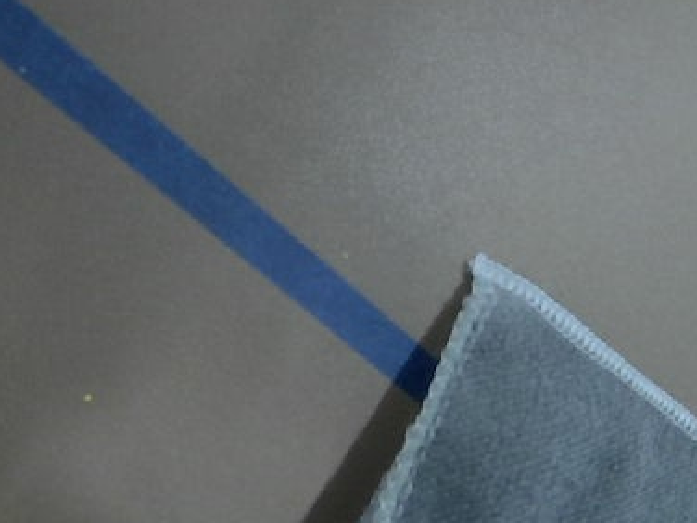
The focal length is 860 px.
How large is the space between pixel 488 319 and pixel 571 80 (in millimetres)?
62

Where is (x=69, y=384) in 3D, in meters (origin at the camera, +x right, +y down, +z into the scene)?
(-0.050, 0.022, 0.153)

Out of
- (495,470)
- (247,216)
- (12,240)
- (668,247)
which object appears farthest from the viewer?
(668,247)

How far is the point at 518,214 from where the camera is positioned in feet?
0.656

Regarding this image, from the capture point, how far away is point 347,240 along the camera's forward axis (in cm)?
17.9

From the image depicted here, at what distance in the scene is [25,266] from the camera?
0.489 ft

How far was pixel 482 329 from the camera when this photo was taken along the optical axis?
7.59 inches

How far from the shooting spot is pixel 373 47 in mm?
180

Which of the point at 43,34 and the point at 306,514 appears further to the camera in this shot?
the point at 306,514

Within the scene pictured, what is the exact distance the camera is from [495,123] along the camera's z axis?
0.196 m

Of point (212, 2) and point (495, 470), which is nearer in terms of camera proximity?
point (212, 2)

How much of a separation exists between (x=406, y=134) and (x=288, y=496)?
0.079m

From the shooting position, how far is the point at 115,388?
0.515 ft

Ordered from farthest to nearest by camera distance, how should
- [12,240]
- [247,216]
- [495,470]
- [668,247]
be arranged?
[668,247] > [495,470] > [247,216] > [12,240]

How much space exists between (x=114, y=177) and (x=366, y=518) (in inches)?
3.43

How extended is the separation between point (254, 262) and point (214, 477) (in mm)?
42

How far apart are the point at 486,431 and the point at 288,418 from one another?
48 mm

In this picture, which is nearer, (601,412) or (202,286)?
(202,286)

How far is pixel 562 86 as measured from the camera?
205 millimetres

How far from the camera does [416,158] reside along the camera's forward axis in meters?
0.186

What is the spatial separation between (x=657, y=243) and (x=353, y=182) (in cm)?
9.0

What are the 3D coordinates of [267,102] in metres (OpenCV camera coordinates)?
(-0.016, -0.031, 0.170)

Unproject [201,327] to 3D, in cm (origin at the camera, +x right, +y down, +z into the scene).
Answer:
(-2.8, 1.3, 16.4)
